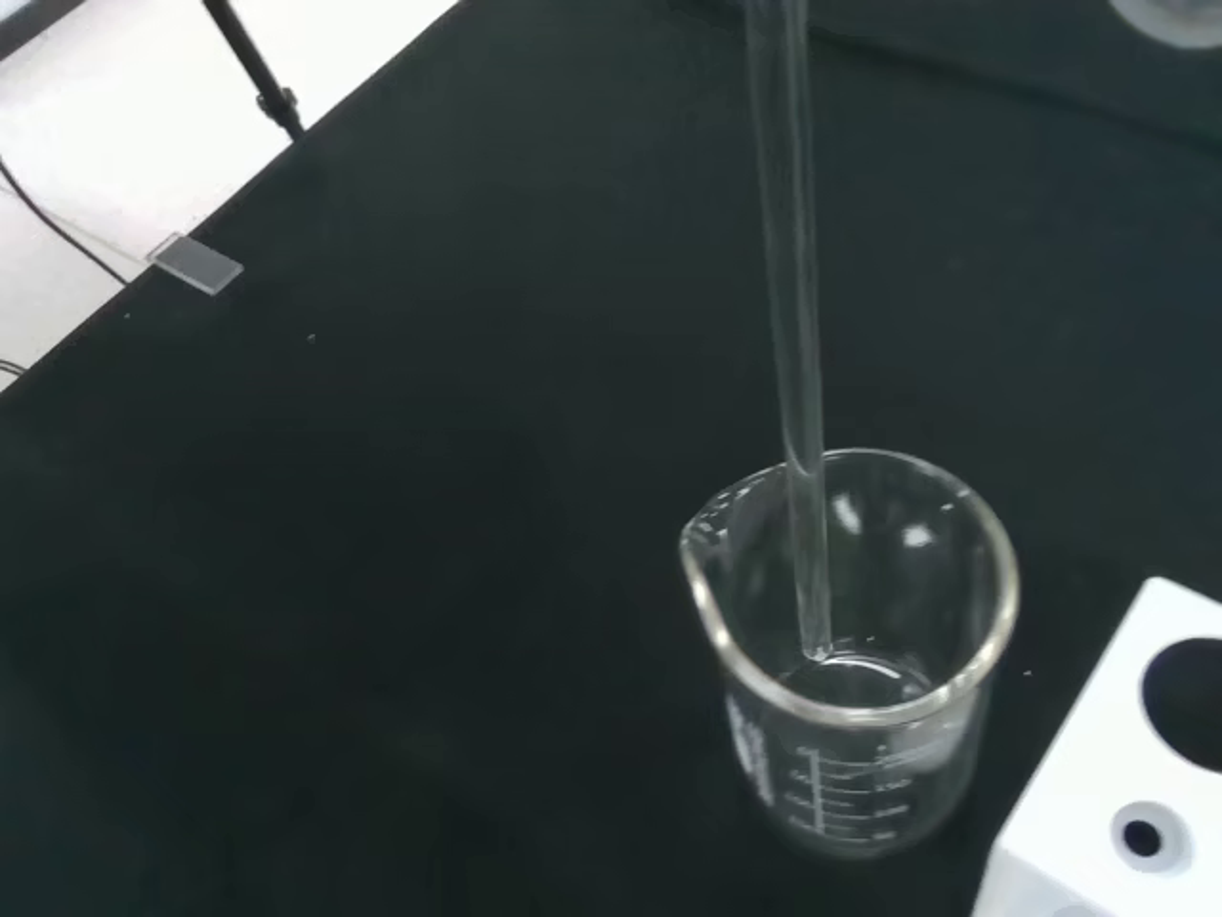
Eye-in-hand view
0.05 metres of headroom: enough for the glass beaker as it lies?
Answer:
No.
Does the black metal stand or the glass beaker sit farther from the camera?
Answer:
black metal stand
